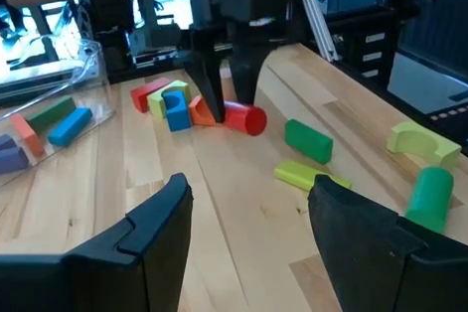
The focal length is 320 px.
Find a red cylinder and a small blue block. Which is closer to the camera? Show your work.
Red cylinder: pixel (246, 117), depth ~ 31.8 cm
Small blue block: pixel (70, 127), depth ~ 44.9 cm
Compare the depths: 31.8 < 44.9
Closer: red cylinder
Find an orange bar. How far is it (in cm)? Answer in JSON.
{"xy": [30, 137], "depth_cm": 41.4}
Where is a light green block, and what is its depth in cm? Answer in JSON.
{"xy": [416, 141], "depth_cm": 34.5}
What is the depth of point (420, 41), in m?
2.256
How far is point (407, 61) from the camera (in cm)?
233.2
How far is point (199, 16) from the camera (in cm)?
30.6
